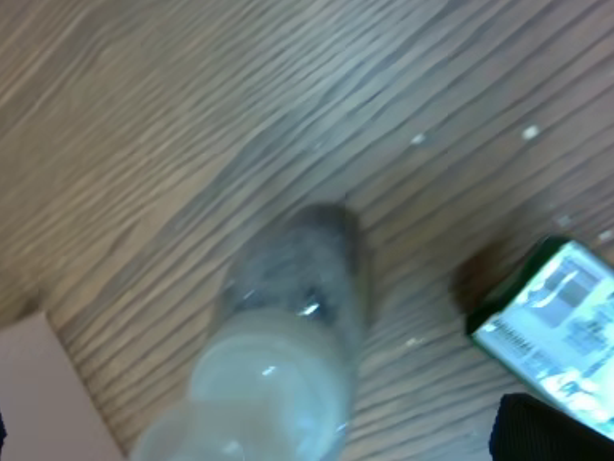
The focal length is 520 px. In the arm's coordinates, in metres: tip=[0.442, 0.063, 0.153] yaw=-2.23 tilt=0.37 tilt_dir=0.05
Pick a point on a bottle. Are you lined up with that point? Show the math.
Bottle: pixel (234, 455)
Going straight down, the gripper lands at: (258, 384)
Offset right in the picture ≈ -0.002 m
Offset up in the picture ≈ -0.008 m
Picture right, in the arm's axes = (cos(yaw), sin(yaw)) = (cos(-2.23), sin(-2.23)) = (-0.612, -0.790)
Picture up, in the arm's axes = (-sin(yaw), cos(yaw)) = (0.790, -0.612)
Move = offset right × picture right + offset up × picture up = -0.002 × (-0.612, -0.790) + (-0.008) × (0.790, -0.612) = (-0.005, 0.006) m
Goal = tip + move = (0.442, 0.063) + (-0.005, 0.006) = (0.437, 0.069) m
Distance to move = √((-0.005)² + 0.006²) = 0.008 m
Lined up (within 0.02 m)? 0.008 < 0.02, so yes
